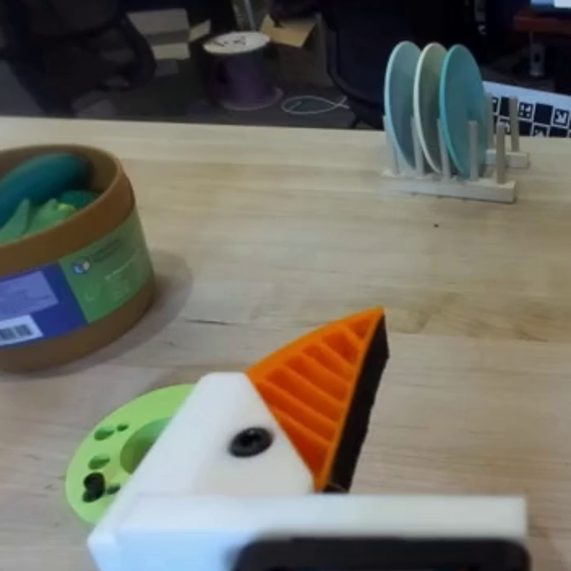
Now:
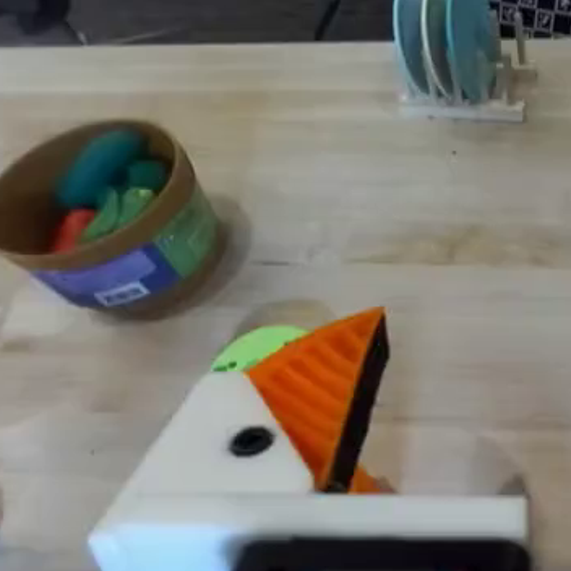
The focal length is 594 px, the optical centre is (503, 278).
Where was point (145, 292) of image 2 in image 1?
[36, 334]
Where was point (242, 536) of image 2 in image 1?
on the gripper
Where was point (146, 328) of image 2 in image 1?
[30, 384]
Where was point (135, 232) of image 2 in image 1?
[40, 245]
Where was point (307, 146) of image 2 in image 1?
[274, 212]
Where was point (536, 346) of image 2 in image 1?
[518, 427]
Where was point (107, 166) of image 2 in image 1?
[33, 192]
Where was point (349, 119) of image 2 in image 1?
[325, 190]
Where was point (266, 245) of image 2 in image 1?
[204, 304]
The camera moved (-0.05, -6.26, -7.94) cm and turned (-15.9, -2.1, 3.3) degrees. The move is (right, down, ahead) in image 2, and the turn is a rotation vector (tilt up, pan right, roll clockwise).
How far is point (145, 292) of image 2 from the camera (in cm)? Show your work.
Same point in image 1: (36, 334)
Lens distortion: small
Corrected for the turn = (36, 334) rotated by (15.9, 2.1, -3.3) degrees = (67, 195)
Shift in y = 195 - 292 = -97 px
Pixels from centre = 195 - 278 = -83 px
Depth = (focal length * move down - pixels from centre * move ahead) / shift = (594 * (-6.26) - (-83) * (-7.94)) / (-97) = (-3718.44 - 659.02) / (-97) = -4377.46 / (-97) = 45.1 cm
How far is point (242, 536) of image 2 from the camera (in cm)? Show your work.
Same point in image 1: it moves with the camera, so can't triangulate
Depth by eye ≈ 9.5 cm
